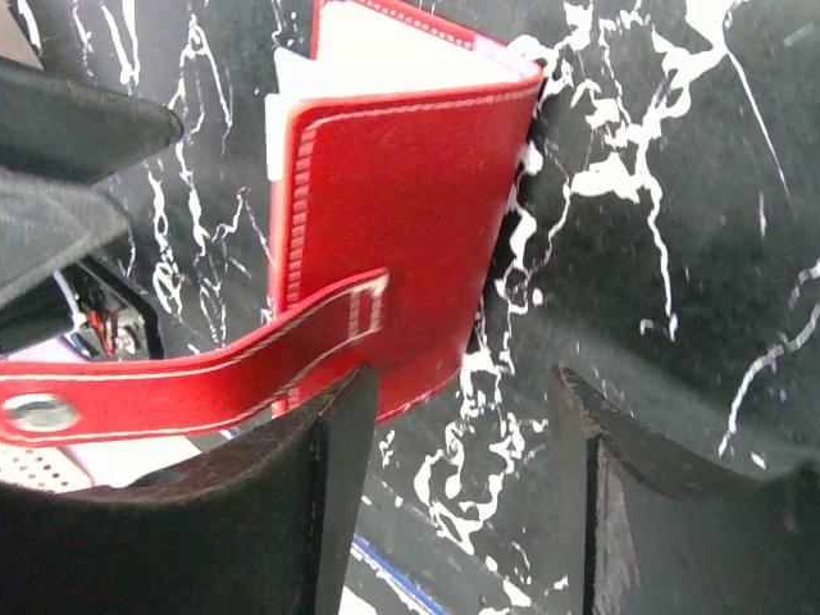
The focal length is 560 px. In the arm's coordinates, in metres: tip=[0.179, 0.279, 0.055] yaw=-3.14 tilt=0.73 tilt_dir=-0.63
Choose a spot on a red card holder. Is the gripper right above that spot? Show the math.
Red card holder: pixel (390, 192)
Where the gripper would land: (538, 318)
Gap right in the picture: about -0.015 m
Gap up in the picture: about 0.049 m
Picture right, in the arm's axes = (cos(yaw), sin(yaw)) = (cos(-3.14), sin(-3.14)) = (-1.000, -0.002)
Picture up, in the arm's axes = (-sin(yaw), cos(yaw)) = (0.002, -1.000)
Move = gap right * picture right + gap up * picture up = -0.015 * (-1.000, -0.002) + 0.049 * (0.002, -1.000) = (0.015, -0.049) m
Goal = tip + move = (0.179, 0.279) + (0.015, -0.049) = (0.194, 0.230) m
Distance to move = sqrt(0.015^2 + (-0.049)^2) = 0.051 m
Lined up (within 0.02 m)? 0.051 >= 0.02, so no
